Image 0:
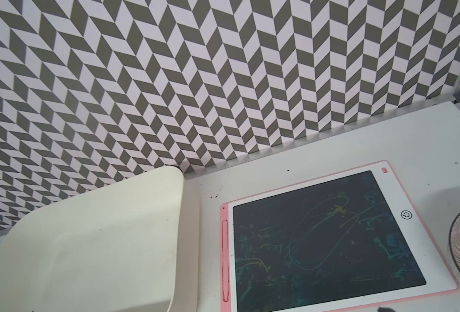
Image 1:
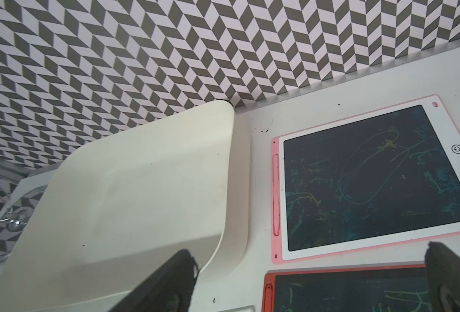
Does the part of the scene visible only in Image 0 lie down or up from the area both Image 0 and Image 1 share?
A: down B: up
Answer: B
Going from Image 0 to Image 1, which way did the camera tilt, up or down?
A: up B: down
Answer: B
